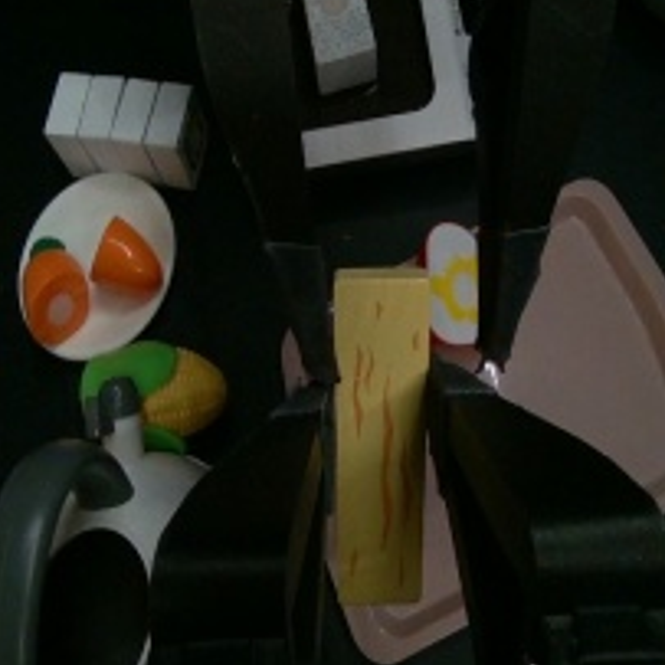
**Depth to the surface at (607, 568), please. No need to be exact.**
3 in

**distance camera the surface at (162, 630)
No need to be exact.**
3 in

**Let me know the depth of the surface at (240, 578). No need to be exact.**
3 in

